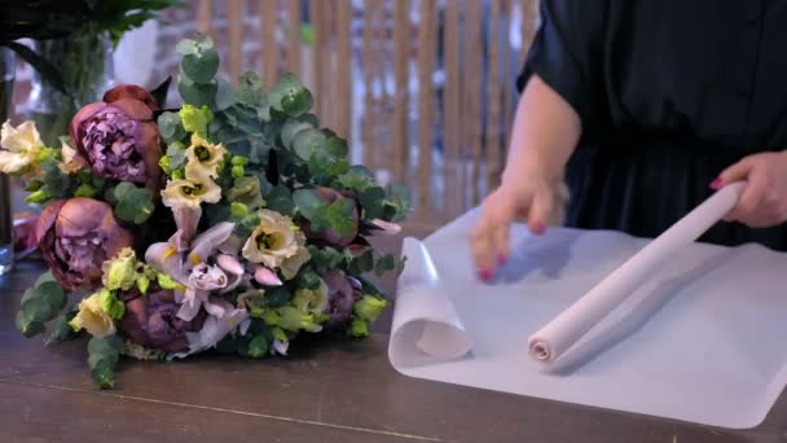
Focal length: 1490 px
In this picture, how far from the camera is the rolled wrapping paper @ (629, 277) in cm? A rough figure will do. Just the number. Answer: 168
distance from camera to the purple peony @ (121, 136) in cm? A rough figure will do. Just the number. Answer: 152
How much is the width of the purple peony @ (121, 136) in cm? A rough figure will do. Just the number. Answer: 11
